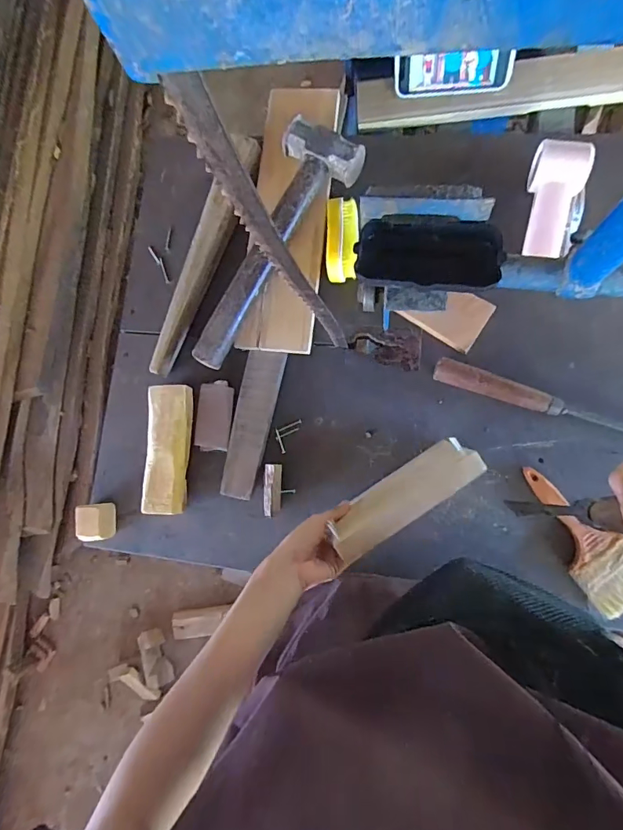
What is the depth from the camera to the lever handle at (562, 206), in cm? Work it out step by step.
Edge pixels: (567, 140), (541, 257)
Physical span parallel to the image plane: about 15.6 cm
Span in the image = sqrt((567 - 541)^2 + (257 - 140)^2) = 120 px
Focal length: about 440 px
Distance from the camera = focal length * physical span / span in the image = 440 * 15.6 / 120 = 57.2 cm
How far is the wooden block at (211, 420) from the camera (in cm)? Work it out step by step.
Edge pixels: (219, 380), (211, 451)
Physical span parallel to the image plane: about 10.3 cm
Span in the image = sqrt((219 - 211)^2 + (451 - 380)^2) = 71 px
Distance from the camera = focal length * physical span / span in the image = 440 * 10.3 / 71 = 63.8 cm
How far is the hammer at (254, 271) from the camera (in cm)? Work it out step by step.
Edge pixels: (322, 125), (217, 369)
Physical span parallel to the image plane: about 36.1 cm
Span in the image = sqrt((322 - 217)^2 + (369 - 125)^2) = 266 px
Distance from the camera = focal length * physical span / span in the image = 440 * 36.1 / 266 = 59.7 cm
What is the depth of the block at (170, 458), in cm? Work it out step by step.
Edge pixels: (171, 385), (164, 516)
Physical span parallel to the image plane: about 18.2 cm
Span in the image = sqrt((171 - 164)^2 + (516 - 385)^2) = 131 px
Distance from the camera = focal length * physical span / span in the image = 440 * 18.2 / 131 = 61.1 cm
